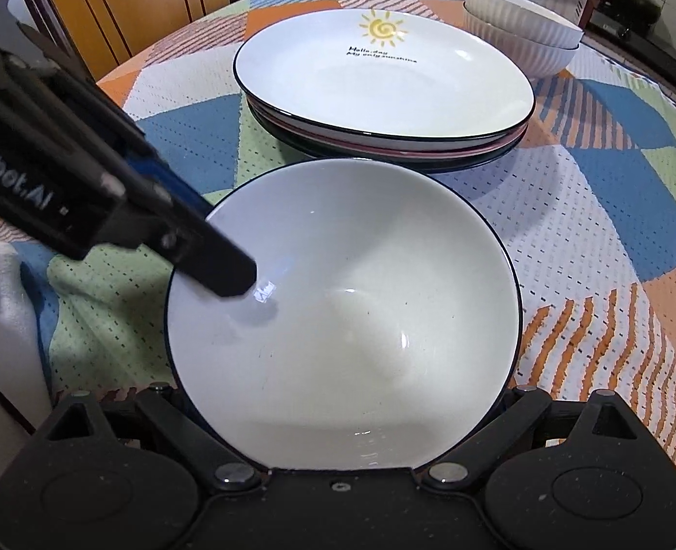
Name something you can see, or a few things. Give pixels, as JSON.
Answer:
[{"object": "wooden chair", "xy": [136, 1]}]

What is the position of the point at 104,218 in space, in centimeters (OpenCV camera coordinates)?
(-5.2, -1.3, 6.9)

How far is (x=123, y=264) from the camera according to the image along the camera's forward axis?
17.3cm

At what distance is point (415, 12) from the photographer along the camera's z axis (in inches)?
14.96

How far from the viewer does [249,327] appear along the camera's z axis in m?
0.133

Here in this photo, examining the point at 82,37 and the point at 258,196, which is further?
the point at 82,37

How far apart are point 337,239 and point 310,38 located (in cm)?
21.2

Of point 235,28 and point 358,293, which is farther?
point 235,28

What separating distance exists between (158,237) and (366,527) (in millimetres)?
89

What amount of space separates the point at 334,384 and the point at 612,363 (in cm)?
14.9

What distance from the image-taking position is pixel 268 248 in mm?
143

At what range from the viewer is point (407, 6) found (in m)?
0.394

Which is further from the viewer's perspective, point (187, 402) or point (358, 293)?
point (358, 293)

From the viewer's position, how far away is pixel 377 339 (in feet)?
0.462

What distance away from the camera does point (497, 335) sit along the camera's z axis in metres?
0.106

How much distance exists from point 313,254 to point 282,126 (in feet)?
0.249

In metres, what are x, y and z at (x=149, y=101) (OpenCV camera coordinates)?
(-0.176, -0.163, 0.278)

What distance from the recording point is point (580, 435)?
0.059m
